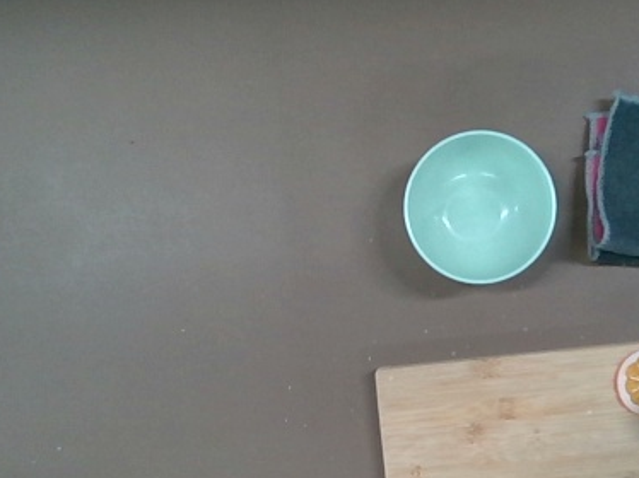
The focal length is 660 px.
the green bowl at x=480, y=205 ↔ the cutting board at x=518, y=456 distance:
0.218 metres
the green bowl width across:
0.120 metres
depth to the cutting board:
0.572 metres
